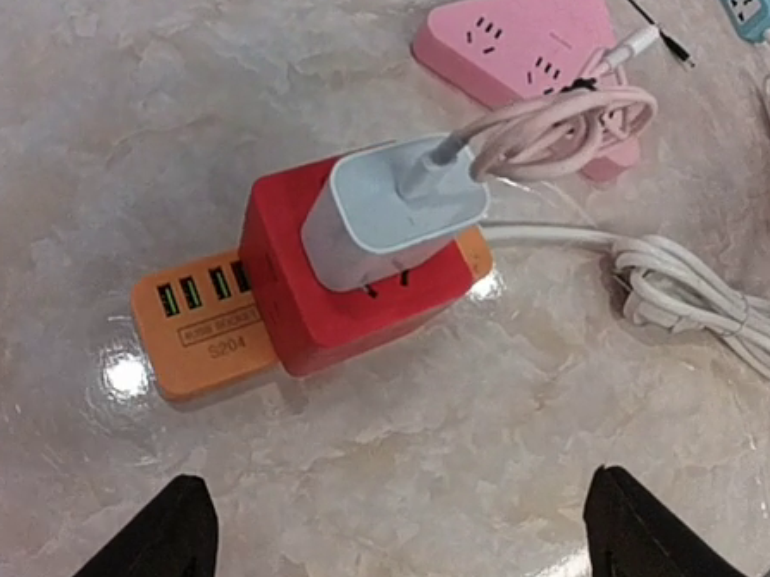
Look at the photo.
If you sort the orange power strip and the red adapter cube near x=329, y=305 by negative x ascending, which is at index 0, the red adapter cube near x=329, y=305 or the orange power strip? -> The red adapter cube
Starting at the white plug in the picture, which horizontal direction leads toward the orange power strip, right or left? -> Left
